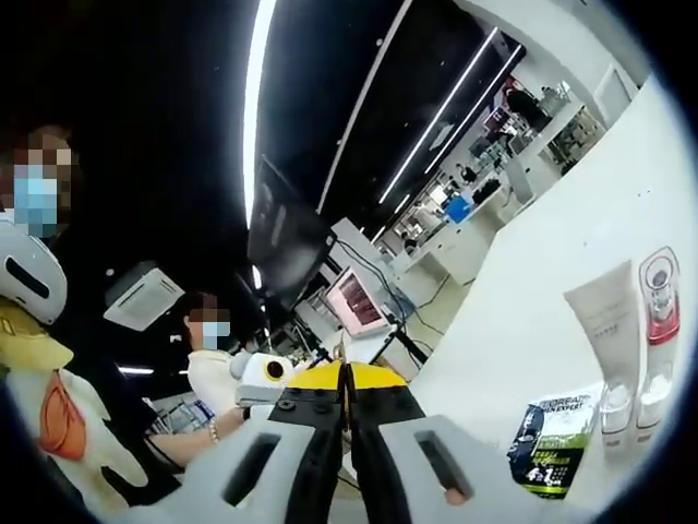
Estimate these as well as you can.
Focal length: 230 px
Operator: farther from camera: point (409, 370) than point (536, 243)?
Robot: Yes
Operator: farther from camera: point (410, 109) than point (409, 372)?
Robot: Yes
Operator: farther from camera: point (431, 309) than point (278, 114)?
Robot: Yes
